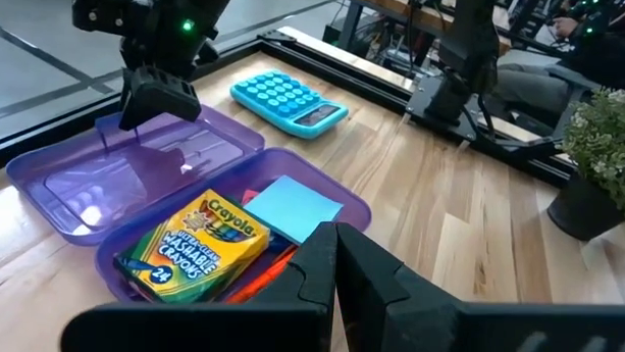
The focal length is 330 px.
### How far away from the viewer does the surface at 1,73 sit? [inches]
70.0

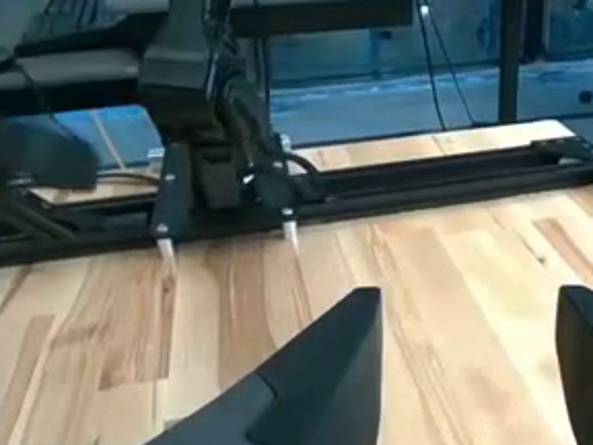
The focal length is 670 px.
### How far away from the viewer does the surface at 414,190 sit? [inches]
24.9

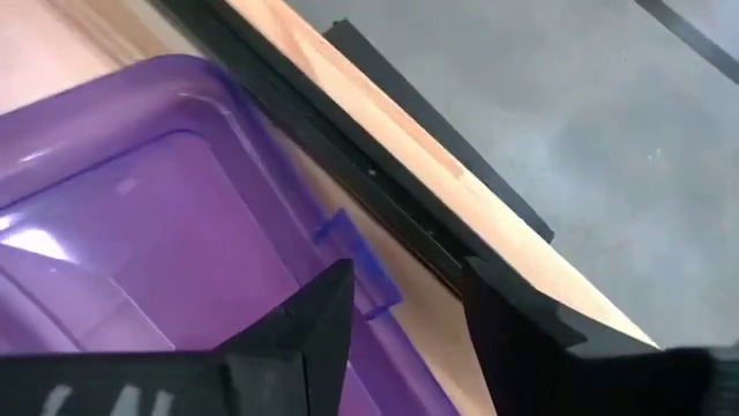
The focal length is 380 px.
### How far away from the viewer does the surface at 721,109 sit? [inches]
48.1

